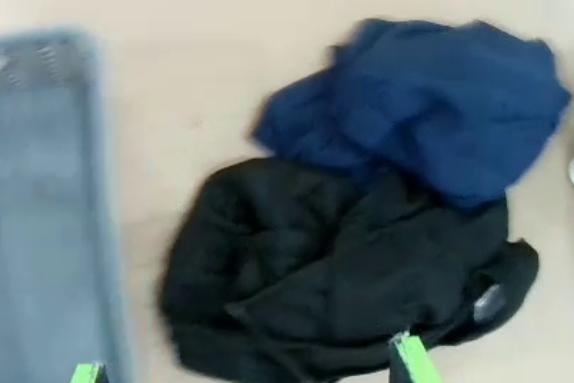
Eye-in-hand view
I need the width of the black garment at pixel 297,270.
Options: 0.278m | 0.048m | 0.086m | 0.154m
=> 0.154m
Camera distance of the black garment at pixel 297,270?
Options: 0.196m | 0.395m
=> 0.395m
